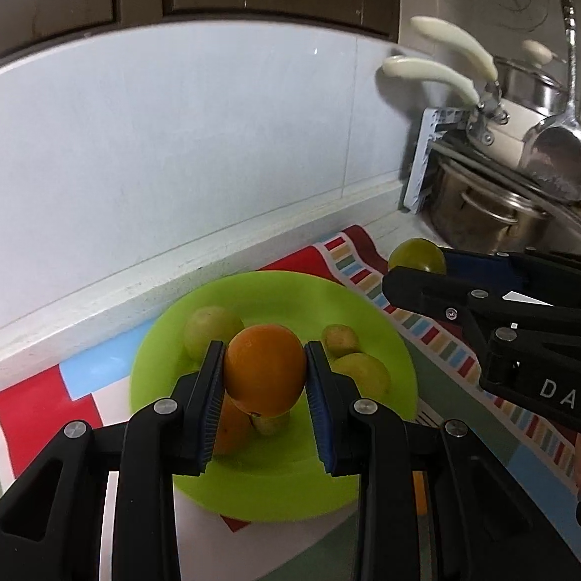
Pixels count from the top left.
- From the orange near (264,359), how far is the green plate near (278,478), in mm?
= 126
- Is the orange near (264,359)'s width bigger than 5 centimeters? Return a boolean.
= False
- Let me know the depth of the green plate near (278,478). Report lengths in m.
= 0.166
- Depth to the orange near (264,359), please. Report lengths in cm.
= 9.8
